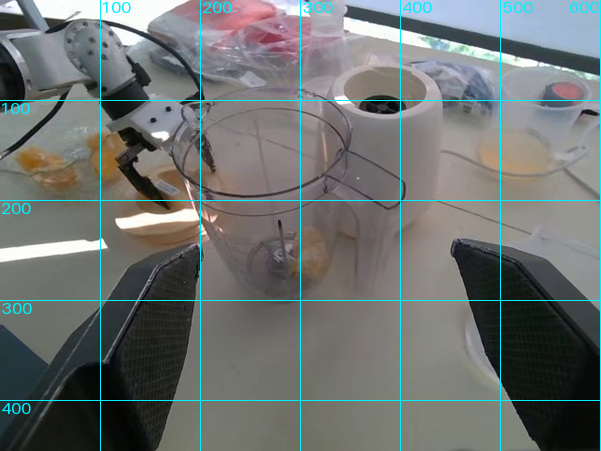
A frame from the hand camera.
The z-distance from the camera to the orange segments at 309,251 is 31.6 centimeters.
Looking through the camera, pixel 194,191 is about 25.6 centimeters away.
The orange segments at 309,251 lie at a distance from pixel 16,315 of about 32.9 centimeters.
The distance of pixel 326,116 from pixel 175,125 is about 15.6 centimeters.
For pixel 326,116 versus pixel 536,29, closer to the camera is pixel 326,116.
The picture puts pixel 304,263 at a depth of 32.8 centimeters.
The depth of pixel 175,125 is 36.6 centimeters.
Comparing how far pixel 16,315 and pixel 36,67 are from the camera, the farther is pixel 16,315.
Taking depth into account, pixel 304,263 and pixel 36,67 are 29.0 centimeters apart.
